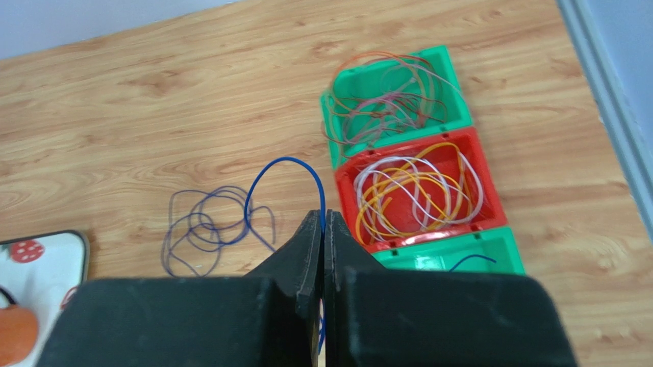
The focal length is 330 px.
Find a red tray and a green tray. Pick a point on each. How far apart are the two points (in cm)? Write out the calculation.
Red tray: at (463, 136), depth: about 38.4 cm
Green tray: at (357, 83), depth: about 45.4 cm
Gap in the image plane: about 14.4 cm
Depth gap = 45.4 - 38.4 = 7.0 cm
Straight-line distance = sqrt(gap in the image plane^2 + depth gap^2) = sqrt(14.4^2 + 7.0^2) = 16.0 cm
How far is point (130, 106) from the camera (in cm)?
60.7
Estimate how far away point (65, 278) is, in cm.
52.3
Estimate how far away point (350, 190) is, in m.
0.431
